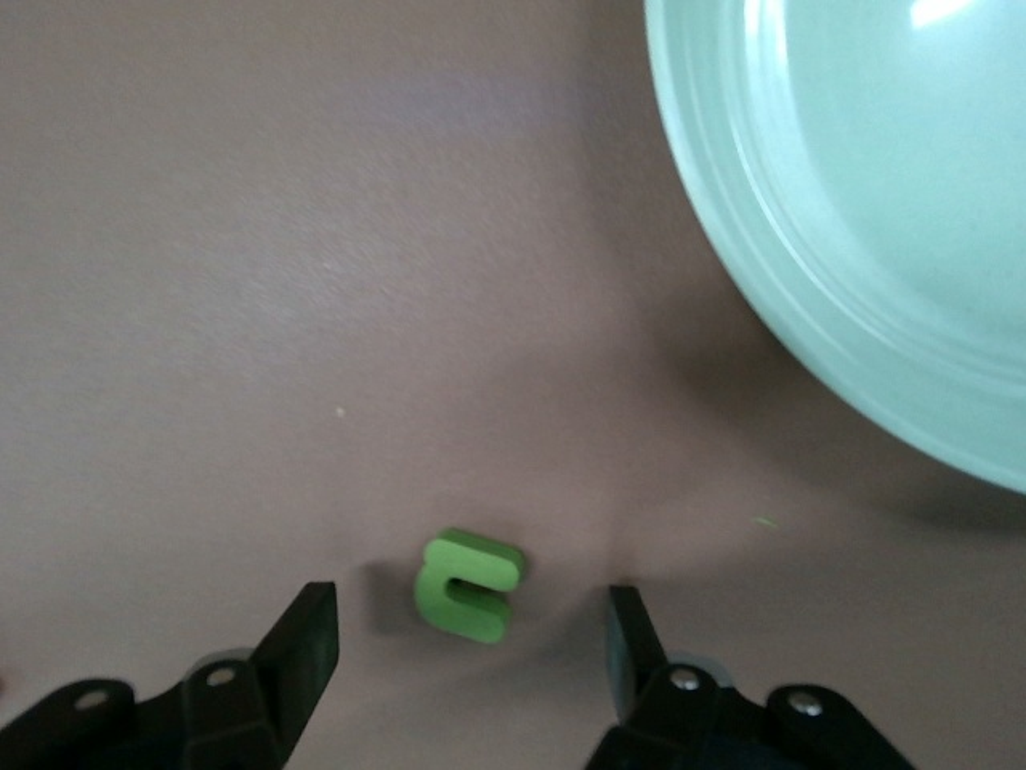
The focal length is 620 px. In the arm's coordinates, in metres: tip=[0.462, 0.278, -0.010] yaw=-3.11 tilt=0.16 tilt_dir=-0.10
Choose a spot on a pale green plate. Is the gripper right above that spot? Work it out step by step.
Pale green plate: at (845, 135)
Going straight down, the gripper lands at: (476, 613)
Gap right in the image ≈ 0.084 m
Gap up in the image ≈ 0.114 m
Image right, in the arm's axes = (cos(yaw), sin(yaw)) = (cos(-3.11), sin(-3.11)) = (-1.000, -0.032)
Image up, in the arm's axes = (-sin(yaw), cos(yaw)) = (0.032, -1.000)
Move = gap right × image right + gap up × image up = 0.084 × (-1.000, -0.032) + 0.114 × (0.032, -1.000) = (-0.080, -0.117) m
New position = tip + move = (0.462, 0.278) + (-0.080, -0.117) = (0.382, 0.161) m
Length of the move = √((-0.080)² + (-0.117)²) = 0.142 m
Lined up (within 0.02 m)? 0.142 ≥ 0.02, so no
